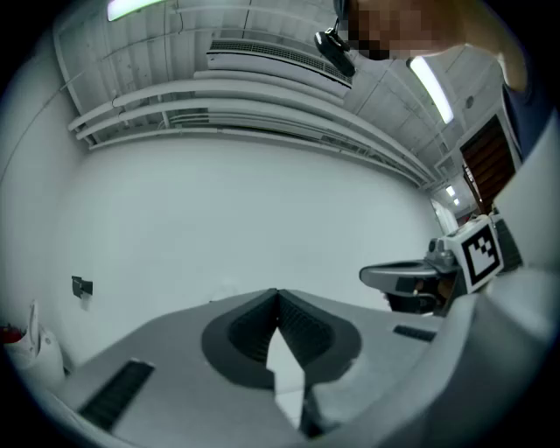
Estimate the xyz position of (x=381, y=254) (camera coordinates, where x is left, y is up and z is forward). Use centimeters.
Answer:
(-95.2, -28.6, 105.8)

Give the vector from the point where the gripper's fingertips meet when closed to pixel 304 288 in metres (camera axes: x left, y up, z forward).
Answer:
(-0.144, -0.345, 0.653)

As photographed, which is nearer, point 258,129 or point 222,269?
point 222,269

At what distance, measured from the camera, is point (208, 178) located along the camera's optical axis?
0.895 meters

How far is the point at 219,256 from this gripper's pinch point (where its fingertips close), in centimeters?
71.1

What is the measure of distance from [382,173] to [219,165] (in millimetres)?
2364

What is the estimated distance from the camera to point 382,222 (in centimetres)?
124.8

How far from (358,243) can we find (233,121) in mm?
1647

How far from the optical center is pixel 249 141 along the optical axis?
1.186 meters

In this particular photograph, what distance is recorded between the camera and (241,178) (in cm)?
96.7

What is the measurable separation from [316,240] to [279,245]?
0.279 meters

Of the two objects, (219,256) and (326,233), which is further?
(326,233)

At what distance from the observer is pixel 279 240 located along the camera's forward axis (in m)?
0.850

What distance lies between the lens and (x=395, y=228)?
1293mm

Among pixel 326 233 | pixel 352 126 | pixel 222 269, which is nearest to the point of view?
pixel 222 269

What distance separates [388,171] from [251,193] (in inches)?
97.83

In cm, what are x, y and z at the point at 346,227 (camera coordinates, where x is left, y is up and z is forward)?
(-55.9, -2.6, 105.8)

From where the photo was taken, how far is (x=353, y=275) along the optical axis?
0.889 meters

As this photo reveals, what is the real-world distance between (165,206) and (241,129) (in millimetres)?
980

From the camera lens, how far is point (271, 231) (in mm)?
860

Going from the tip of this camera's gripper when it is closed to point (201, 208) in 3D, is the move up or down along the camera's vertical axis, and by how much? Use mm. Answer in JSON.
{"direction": "up", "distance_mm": 155}

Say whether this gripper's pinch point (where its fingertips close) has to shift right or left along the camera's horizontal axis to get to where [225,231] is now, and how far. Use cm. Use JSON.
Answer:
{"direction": "left", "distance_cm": 34.7}

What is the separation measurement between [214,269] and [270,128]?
4.624 ft

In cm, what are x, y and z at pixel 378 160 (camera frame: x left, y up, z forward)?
(-146.8, 95.4, 160.0)

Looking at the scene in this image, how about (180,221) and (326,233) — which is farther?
(326,233)

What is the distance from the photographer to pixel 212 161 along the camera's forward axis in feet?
3.168

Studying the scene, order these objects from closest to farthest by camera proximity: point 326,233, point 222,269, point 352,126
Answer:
point 222,269
point 326,233
point 352,126
